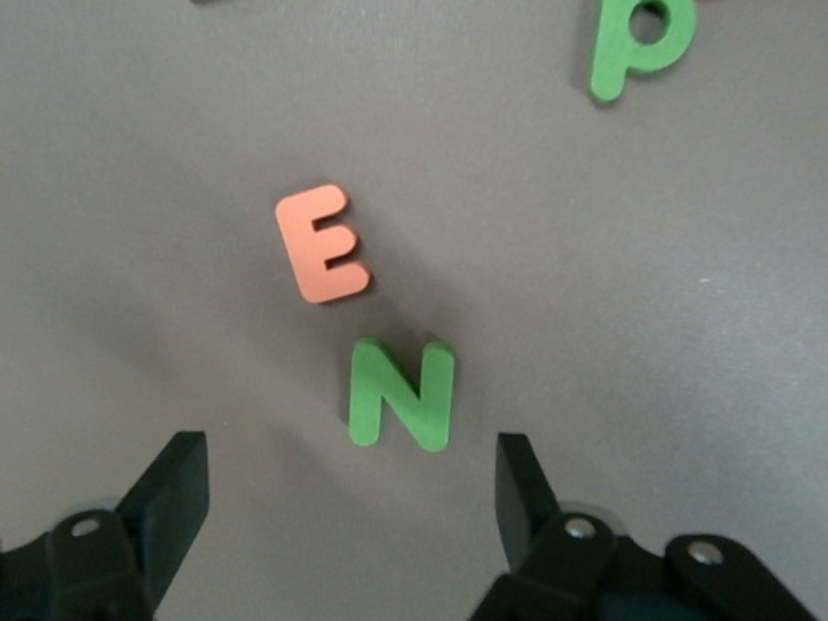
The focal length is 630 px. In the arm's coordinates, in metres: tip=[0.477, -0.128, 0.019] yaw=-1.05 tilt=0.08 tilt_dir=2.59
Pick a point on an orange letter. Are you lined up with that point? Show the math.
Orange letter: pixel (311, 245)
Spot straight below the gripper: (360, 441)
Error right in the picture: about -0.013 m
Error up in the picture: about 0.059 m
Picture right, in the arm's axes = (cos(yaw), sin(yaw)) = (cos(-1.05), sin(-1.05)) = (0.498, -0.867)
Picture up, in the arm's axes = (-sin(yaw), cos(yaw)) = (0.867, 0.498)
Move = error right * picture right + error up * picture up = -0.013 * (0.498, -0.867) + 0.059 * (0.867, 0.498) = (0.045, 0.041) m
Target = tip + move = (0.477, -0.128) + (0.045, 0.041) = (0.522, -0.087) m
Length of the move = sqrt(0.045^2 + 0.041^2) = 0.061 m
Lined up (within 0.02 m)? 0.061 >= 0.02, so no
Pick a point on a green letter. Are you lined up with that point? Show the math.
Green letter: pixel (378, 380)
Spot straight below the gripper: (360, 441)
Error right in the picture: about 0.006 m
Error up in the picture: about 0.020 m
Picture right, in the arm's axes = (cos(yaw), sin(yaw)) = (cos(-1.05), sin(-1.05)) = (0.498, -0.867)
Picture up, in the arm's axes = (-sin(yaw), cos(yaw)) = (0.867, 0.498)
Move = error right * picture right + error up * picture up = 0.006 * (0.498, -0.867) + 0.020 * (0.867, 0.498) = (0.020, 0.005) m
Target = tip + move = (0.477, -0.128) + (0.020, 0.005) = (0.497, -0.123) m
Length of the move = sqrt(0.020^2 + 0.005^2) = 0.021 m
Lined up (within 0.02 m)? 0.021 >= 0.02, so no
